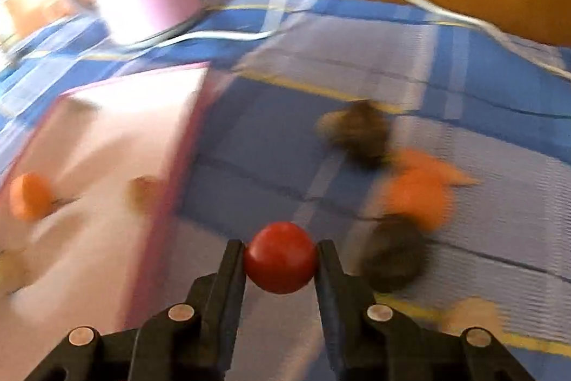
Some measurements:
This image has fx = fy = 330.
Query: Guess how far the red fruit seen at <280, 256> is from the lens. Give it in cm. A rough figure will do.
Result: The depth is 10 cm.
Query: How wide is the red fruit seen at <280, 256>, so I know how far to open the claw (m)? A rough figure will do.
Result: roughly 0.02 m
